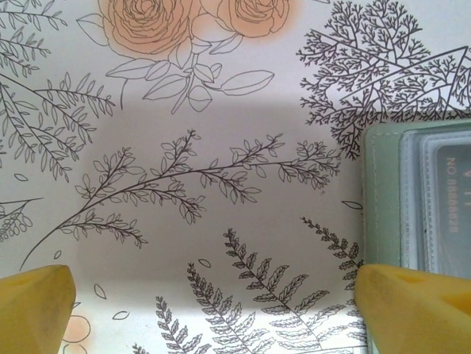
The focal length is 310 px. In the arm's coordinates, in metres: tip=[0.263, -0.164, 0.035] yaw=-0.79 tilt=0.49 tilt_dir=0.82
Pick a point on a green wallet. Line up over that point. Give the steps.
Green wallet: at (417, 163)
Spot straight below the gripper: (226, 256)
Gap right in the image ≈ 0.065 m
Gap up in the image ≈ 0.034 m
Image right, in the arm's axes = (cos(yaw), sin(yaw)) = (cos(-0.79), sin(-0.79)) = (0.704, -0.710)
Image up, in the arm's axes = (-sin(yaw), cos(yaw)) = (0.710, 0.704)
Move = gap right · image right + gap up · image up = 0.065 · (0.704, -0.710) + 0.034 · (0.710, 0.704) = (0.070, -0.022) m
New position = tip + move = (0.263, -0.164) + (0.070, -0.022) = (0.333, -0.186) m
Length of the move = √(0.070² + (-0.022)²) = 0.073 m
Lined up before moving (within 0.02 m)? 0.073 ≥ 0.02, so no
